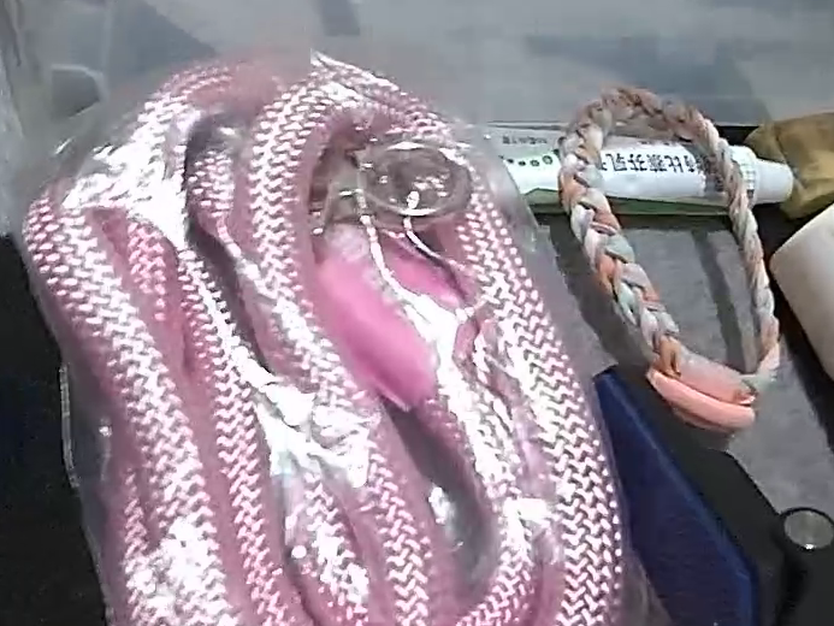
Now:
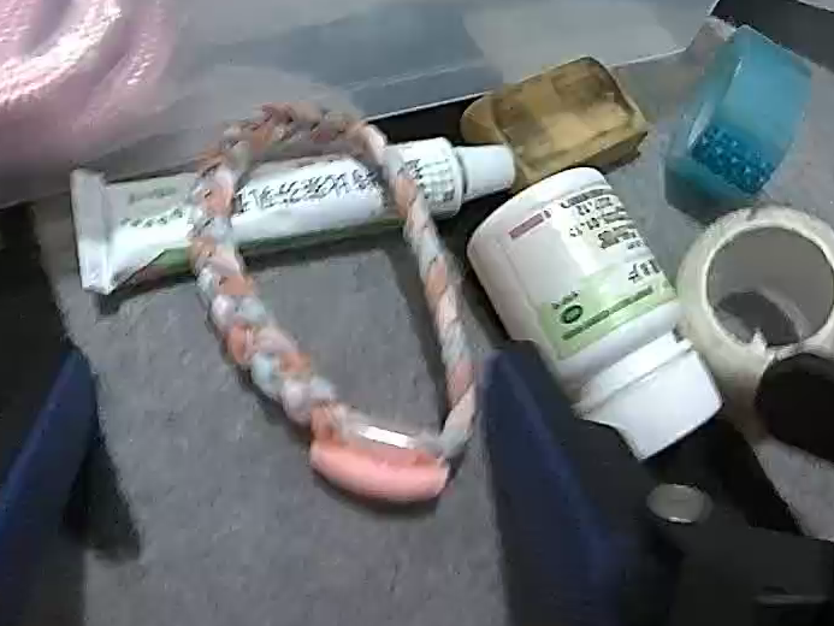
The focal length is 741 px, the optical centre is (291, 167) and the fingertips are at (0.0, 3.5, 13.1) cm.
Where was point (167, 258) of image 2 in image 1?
[537, 195]
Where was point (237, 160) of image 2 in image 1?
[603, 124]
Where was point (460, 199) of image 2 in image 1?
[758, 199]
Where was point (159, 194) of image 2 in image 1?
[528, 140]
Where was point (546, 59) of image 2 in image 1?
[806, 107]
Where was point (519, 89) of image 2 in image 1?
[791, 124]
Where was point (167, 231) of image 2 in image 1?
[538, 173]
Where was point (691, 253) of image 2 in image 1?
out of view
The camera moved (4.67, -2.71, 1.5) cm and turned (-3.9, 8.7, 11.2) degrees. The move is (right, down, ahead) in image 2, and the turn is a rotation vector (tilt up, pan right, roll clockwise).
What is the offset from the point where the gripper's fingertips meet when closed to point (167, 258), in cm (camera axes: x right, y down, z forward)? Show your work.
In image 1: (537, 195)
Lens distortion: small
Corrected for the turn = (537, 195) rotated by (3.9, -8.7, -11.2) degrees = (414, 109)
Parallax in x = 414 − 167 = 247 px
Pixels from centre = 414 − 291 = 123 px
Depth = (focal length × move right − pixels from centre × move ahead) / parallax = (741 × 4.67 − 123 × 1.5) / 247 = (3460.47 − 184.5) / 247 = 3275.97 / 247 = 13.3 cm
Right of the camera = (x − centre x) × depth / focal length = (167 − 291) × 13.3 / 741 = -2.2 cm
Down from the camera = (y − centre y) × depth / focal length = (258 − 167) × 13.3 / 741 = 1.6 cm
From the fingertips = (right, down, depth) − fingertips = (-2.2, 1.6, 13.3) − (0.0, 3.5, 13.1) = (-2.2, -1.9, 0.2) cm
If I closed now, would that point be between the fingertips? maybe
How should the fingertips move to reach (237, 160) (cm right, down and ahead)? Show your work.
In image 1: (603, 124)
Lens distortion: too large to triangulate
Depth by eye ≈ 13.1 cm
Right of the camera = (x − centre x) × depth / focal length = (237 − 291) × 13.1 / 741 = -1.0 cm
Down from the camera = (y − centre y) × depth / focal length = (160 − 167) × 13.1 / 741 = -0.1 cm
From the fingertips = (right, down, depth) − fingertips = (-1.0, -0.1, 13.1) − (0.0, 3.5, 13.1) = (-1.0, -3.6, 0.0) cm
If I closed now, would that point be between the fingertips? no
